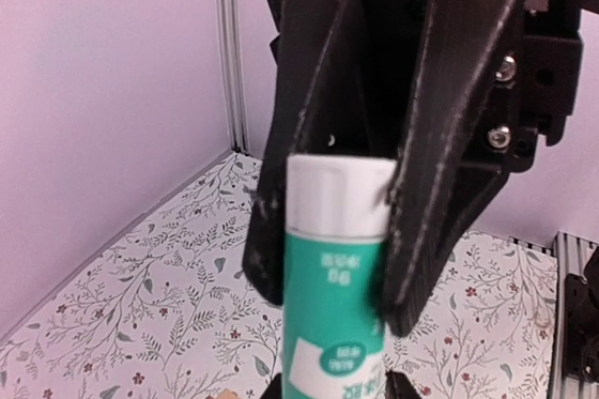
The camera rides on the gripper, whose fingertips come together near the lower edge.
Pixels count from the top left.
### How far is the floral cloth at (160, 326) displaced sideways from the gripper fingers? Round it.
Should be 24 centimetres left.

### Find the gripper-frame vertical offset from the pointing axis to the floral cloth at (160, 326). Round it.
You'd move 26 centimetres down.

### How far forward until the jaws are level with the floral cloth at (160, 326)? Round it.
Approximately 26 centimetres.

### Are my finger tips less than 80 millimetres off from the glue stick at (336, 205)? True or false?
true

